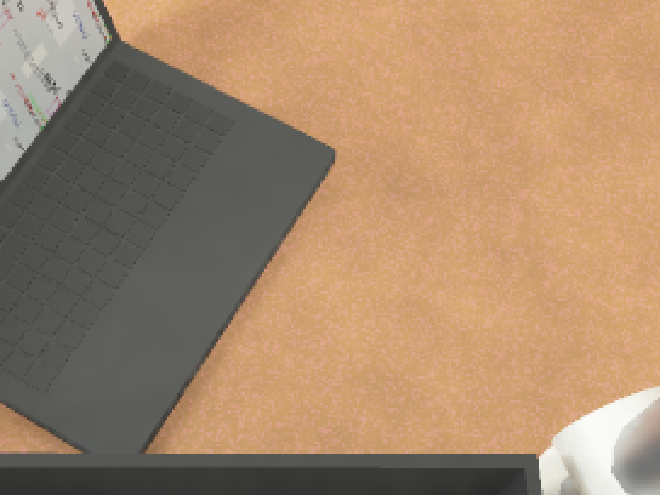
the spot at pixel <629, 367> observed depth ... 863 mm.
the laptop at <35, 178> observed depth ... 865 mm.
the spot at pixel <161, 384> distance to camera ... 804 mm.
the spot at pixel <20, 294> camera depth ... 822 mm.
